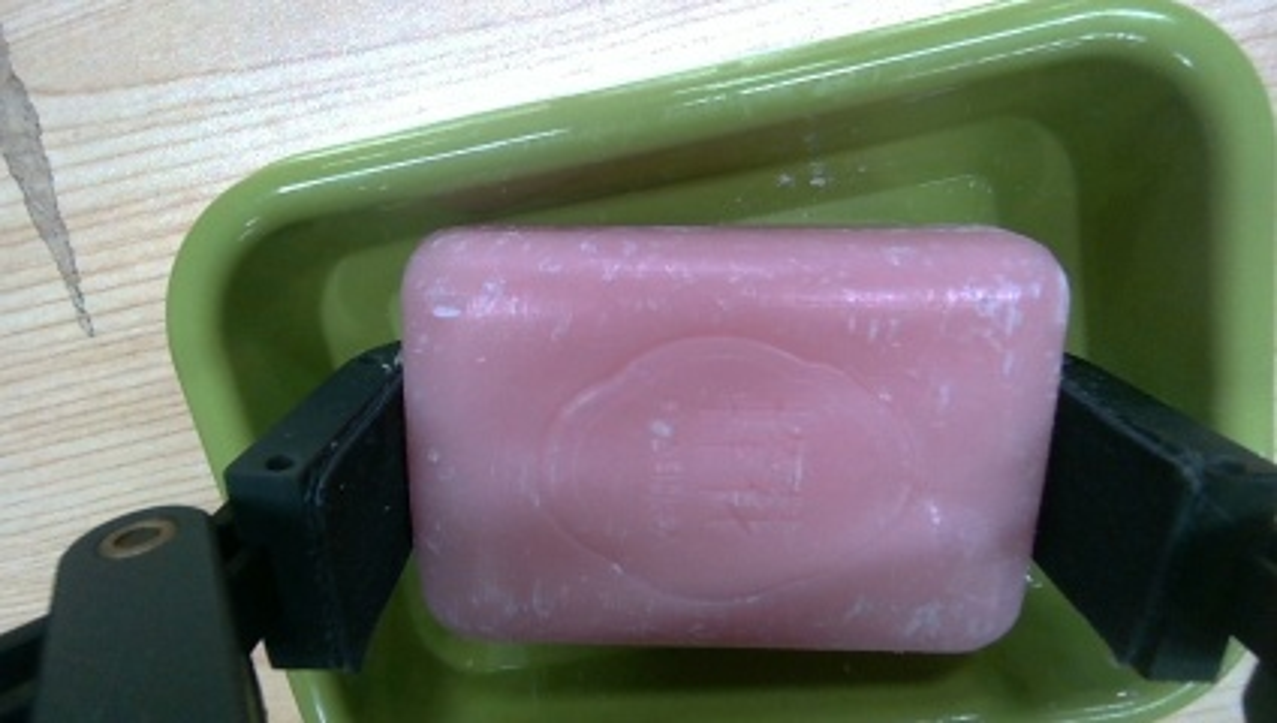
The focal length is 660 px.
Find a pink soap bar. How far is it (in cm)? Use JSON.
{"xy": [730, 411], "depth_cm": 6.9}
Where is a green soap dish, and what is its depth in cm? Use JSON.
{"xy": [1061, 122], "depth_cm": 8.4}
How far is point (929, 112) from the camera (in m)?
0.08
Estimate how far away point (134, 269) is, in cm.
11.5
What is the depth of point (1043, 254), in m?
0.07
